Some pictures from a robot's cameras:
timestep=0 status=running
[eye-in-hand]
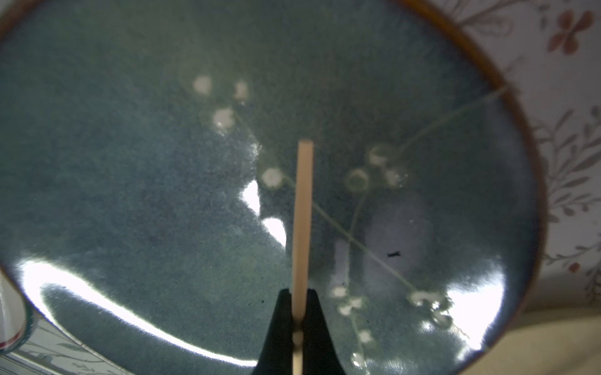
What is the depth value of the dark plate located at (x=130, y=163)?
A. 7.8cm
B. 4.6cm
A

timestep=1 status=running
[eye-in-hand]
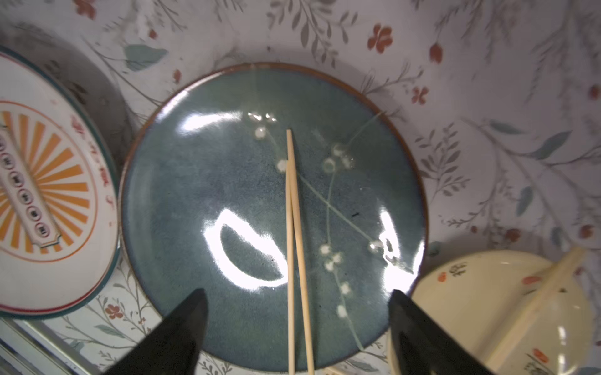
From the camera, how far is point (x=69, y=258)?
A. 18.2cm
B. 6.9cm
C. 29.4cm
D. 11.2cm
A

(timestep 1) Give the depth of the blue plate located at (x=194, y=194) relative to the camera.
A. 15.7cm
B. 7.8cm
A

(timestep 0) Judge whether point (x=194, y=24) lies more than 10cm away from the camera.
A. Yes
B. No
B

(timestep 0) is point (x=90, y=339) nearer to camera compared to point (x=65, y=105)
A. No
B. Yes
A

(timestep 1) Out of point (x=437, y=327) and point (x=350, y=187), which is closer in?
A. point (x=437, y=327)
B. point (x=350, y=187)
A

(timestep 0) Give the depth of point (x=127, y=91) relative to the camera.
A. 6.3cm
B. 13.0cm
A

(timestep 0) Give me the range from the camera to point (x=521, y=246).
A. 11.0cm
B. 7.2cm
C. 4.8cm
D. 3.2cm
B

